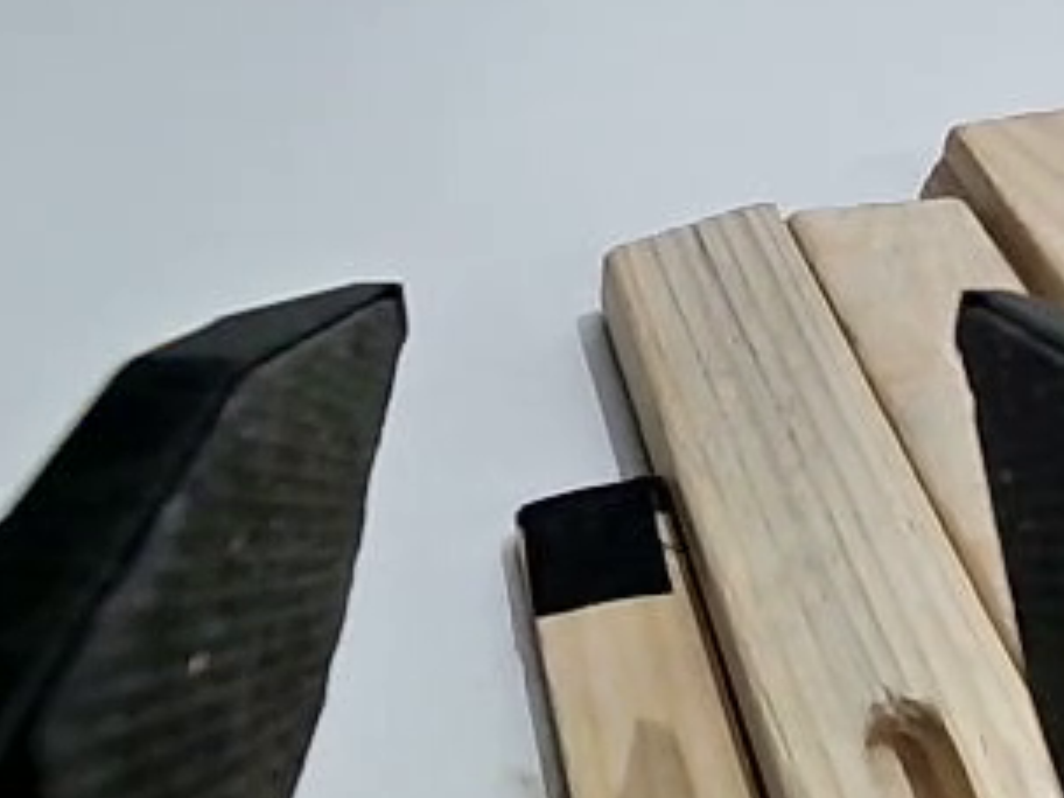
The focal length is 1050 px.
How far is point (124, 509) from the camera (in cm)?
6.1
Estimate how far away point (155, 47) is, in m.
0.264
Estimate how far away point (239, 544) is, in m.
0.068
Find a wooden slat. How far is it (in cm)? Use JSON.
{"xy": [880, 694], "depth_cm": 13.7}
